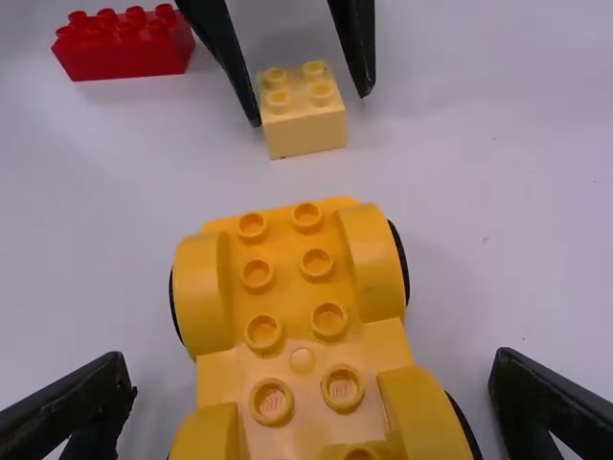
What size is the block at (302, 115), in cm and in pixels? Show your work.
True size ≈ 3.5 cm
Endpoints: (295, 69), (309, 151)
Size in pixels = sqrt((309 - 295)^2 + (151 - 69)^2) = 83 px
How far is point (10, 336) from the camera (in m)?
0.12
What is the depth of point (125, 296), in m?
0.13
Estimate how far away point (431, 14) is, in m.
0.21
